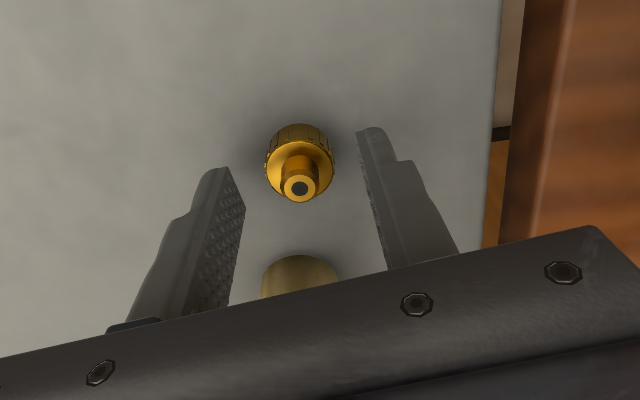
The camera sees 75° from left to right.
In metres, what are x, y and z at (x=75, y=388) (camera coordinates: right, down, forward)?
(-0.038, 0.029, 0.065)

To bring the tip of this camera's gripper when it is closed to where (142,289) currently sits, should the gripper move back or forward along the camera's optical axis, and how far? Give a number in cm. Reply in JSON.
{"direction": "back", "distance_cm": 5.3}

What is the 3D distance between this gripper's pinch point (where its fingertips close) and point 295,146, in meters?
0.010

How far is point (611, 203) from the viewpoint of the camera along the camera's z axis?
165 millimetres

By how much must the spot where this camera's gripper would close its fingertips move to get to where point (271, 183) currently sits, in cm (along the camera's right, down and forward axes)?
(-1.0, 0.4, 0.4)

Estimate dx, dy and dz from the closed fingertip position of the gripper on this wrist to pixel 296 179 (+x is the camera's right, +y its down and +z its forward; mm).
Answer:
(0, 3, -11)

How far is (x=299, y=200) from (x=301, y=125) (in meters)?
0.031

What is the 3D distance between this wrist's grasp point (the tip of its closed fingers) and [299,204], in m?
0.031

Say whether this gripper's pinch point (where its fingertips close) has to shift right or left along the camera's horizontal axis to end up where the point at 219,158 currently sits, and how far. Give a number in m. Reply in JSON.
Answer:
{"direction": "left", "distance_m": 0.033}

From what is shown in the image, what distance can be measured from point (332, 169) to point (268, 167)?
0.94 inches

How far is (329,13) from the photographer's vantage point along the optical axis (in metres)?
0.143

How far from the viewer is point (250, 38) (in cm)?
14.6

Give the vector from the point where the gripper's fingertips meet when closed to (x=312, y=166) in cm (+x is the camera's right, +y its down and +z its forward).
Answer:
(0.6, -0.2, -0.6)

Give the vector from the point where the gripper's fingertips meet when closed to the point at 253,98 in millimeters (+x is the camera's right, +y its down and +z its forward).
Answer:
(-17, -28, 2)

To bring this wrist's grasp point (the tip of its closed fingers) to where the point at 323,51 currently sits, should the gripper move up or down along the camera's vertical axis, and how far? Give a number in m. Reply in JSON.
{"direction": "up", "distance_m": 0.043}

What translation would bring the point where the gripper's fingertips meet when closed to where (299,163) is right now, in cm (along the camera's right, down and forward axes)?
(0.1, -0.2, -0.8)

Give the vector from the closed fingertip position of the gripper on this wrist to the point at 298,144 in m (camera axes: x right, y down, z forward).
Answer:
(0.000, -0.010, -0.005)

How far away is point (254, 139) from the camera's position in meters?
0.167

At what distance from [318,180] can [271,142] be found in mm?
28

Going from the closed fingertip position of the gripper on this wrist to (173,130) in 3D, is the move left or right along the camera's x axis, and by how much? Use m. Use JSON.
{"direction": "left", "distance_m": 0.049}
